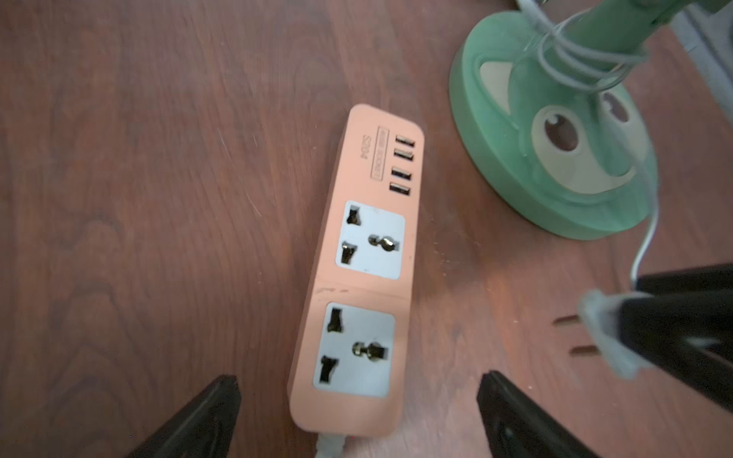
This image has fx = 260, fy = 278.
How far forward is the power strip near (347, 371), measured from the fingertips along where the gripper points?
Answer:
9 mm
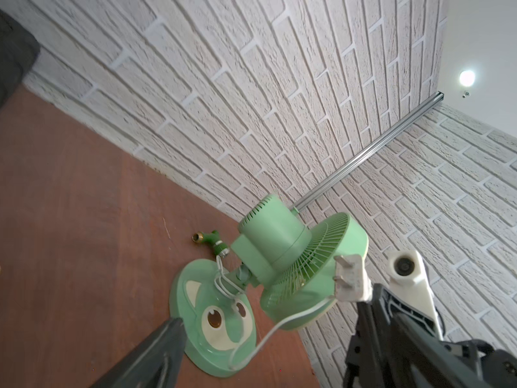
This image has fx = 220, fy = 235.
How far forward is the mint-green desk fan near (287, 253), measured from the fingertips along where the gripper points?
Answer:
217 mm
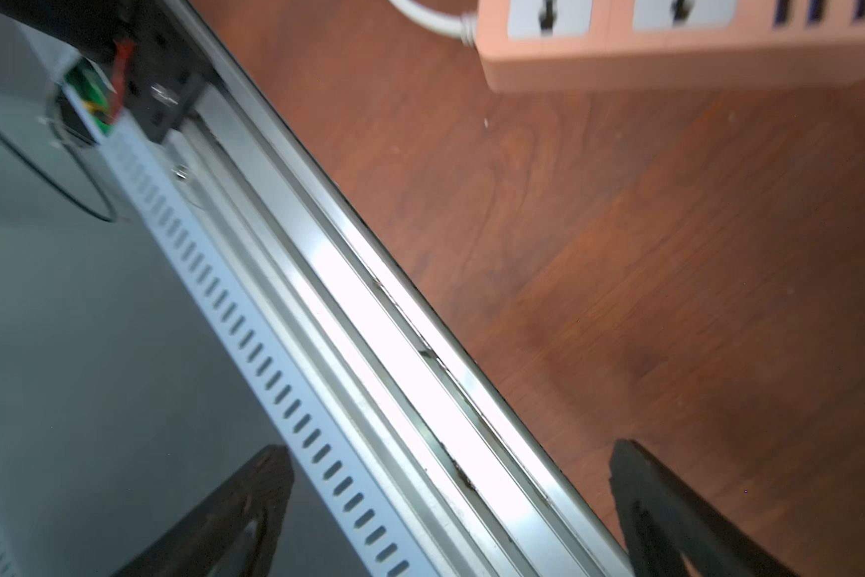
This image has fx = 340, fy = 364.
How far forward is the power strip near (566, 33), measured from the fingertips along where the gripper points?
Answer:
106 mm
